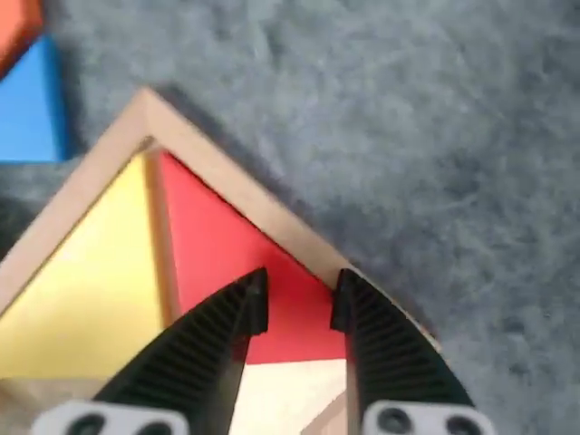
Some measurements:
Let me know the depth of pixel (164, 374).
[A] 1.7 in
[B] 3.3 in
B
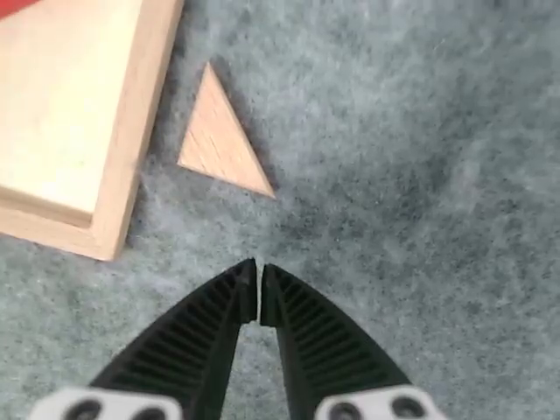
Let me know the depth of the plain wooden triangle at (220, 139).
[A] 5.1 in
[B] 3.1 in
A
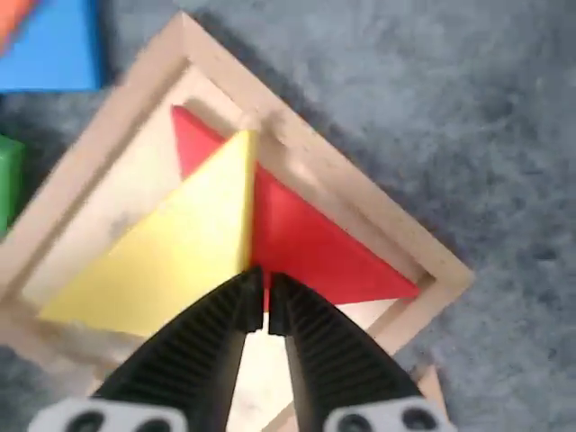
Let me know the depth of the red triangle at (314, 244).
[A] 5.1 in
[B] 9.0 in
A
